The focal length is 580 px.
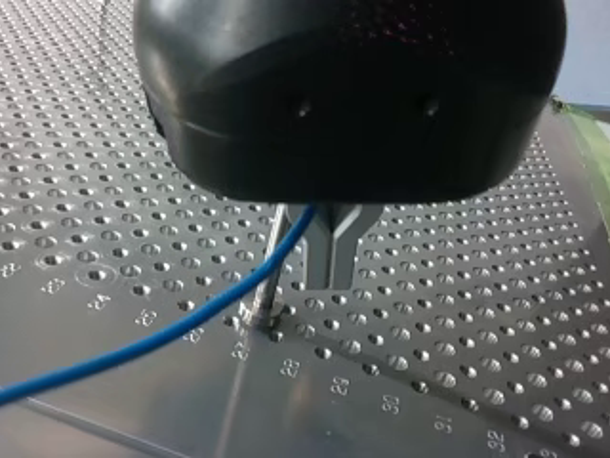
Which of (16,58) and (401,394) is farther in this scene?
(16,58)

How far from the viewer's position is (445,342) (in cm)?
25.8

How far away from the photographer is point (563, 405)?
0.244m

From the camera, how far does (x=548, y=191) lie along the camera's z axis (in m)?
0.462

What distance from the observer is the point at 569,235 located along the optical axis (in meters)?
0.395

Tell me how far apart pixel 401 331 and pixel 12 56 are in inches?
14.56

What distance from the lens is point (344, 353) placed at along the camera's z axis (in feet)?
0.771

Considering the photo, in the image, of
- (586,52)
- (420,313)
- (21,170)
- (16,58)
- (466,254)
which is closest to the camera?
(420,313)

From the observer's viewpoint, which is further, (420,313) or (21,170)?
(21,170)

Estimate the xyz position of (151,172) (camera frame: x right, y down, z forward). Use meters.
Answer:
(-0.088, -0.032, 0.331)

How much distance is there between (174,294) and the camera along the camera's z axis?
0.242 meters

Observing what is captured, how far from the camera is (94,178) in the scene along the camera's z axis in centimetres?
31.0

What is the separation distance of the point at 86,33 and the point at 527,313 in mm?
460

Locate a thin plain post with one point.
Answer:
(269, 291)

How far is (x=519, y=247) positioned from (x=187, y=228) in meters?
0.203

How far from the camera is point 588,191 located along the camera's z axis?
484 mm

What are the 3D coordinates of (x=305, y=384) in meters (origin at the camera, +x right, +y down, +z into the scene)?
(0.000, 0.058, 0.215)

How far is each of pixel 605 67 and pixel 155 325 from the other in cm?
75.4
